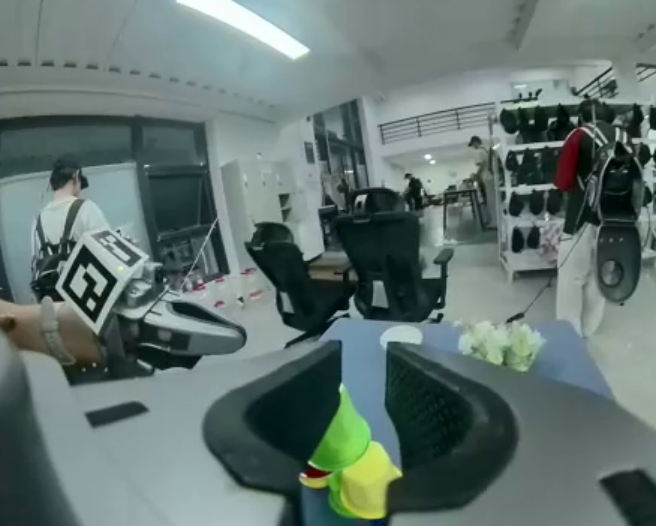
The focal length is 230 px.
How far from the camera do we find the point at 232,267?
330.5 centimetres

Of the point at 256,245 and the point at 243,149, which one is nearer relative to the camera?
the point at 256,245

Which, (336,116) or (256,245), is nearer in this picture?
(256,245)

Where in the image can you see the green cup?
(339, 436)

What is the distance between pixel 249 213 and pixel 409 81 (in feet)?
9.415

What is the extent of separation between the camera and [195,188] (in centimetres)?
295.8

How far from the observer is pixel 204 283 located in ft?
9.185

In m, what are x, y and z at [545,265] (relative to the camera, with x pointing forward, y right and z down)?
(1.723, 2.263, 0.103)

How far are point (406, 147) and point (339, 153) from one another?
60.06 inches

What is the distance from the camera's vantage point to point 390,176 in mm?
4209

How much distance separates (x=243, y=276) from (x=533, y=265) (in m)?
3.468

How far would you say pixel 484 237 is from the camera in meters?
3.086

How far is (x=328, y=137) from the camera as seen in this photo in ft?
15.042

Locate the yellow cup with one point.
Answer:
[367, 484]

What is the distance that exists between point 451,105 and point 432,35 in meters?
1.812

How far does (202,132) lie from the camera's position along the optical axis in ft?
9.566

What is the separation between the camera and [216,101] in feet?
8.598

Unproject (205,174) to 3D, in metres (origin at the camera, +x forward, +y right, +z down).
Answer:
(3.020, -1.822, -1.235)

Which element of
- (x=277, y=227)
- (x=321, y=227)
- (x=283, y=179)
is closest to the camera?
(x=277, y=227)
